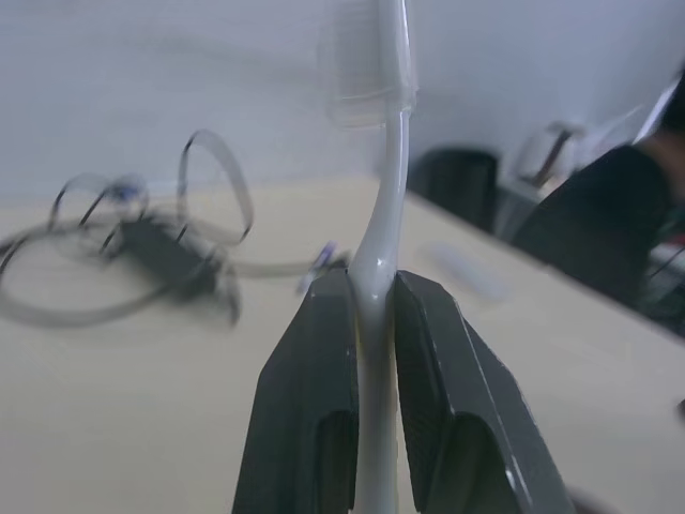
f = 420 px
### Camera distance of the white toothbrush near (387, 160)? [millimeters]
Estimated at 115 millimeters.

### How much distance separates the camera from the spot at pixel (258, 389)? [millimeters]
65 millimeters, roughly.

### Pick the farther one: the spot at pixel (518, 403) or the spot at pixel (366, 311).
The spot at pixel (366, 311), it's more distant.

### Hey, which is nearer the camera, the spot at pixel (667, 120) or the spot at pixel (398, 364)?
Going with the spot at pixel (398, 364).

### Based on this photo, what's the distance between the white toothbrush near (387, 160) and the spot at pixel (344, 104)? [millimeters]
About 26 millimeters apart.

### If you measured from the camera, would the spot at pixel (344, 104) or the spot at pixel (334, 332) be closer?
That would be the spot at pixel (334, 332).

### how far apart the spot at pixel (518, 403) and the spot at pixel (366, 311)
[millimeters]
Estimated: 38 millimeters.

